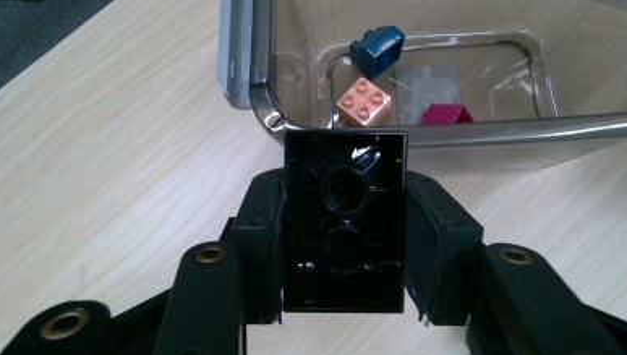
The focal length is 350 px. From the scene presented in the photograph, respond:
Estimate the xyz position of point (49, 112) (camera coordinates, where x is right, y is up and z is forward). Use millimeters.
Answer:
(-258, 63, 340)

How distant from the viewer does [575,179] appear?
10.67 inches

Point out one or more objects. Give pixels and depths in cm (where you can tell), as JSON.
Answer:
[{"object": "clear bin", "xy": [454, 136]}, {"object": "black brick", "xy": [344, 222], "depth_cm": 9.5}]

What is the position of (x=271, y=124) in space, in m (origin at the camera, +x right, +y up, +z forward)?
(-0.020, 0.026, 0.169)

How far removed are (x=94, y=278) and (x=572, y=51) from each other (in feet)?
1.465

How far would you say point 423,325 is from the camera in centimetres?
25.2

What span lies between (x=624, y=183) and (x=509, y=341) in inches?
11.55

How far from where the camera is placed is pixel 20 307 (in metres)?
0.291

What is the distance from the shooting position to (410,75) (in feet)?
1.000

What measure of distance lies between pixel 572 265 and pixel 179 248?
0.993ft

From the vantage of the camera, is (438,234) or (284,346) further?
(284,346)

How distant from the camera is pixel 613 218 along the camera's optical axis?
0.261 meters

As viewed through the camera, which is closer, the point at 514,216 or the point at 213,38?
the point at 514,216

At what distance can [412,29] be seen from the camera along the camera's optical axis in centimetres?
31.8

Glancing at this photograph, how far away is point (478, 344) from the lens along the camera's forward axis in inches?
2.68

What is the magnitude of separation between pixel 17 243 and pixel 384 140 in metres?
0.359

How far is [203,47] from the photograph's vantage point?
0.340m

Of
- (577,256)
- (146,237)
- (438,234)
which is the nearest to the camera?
(438,234)
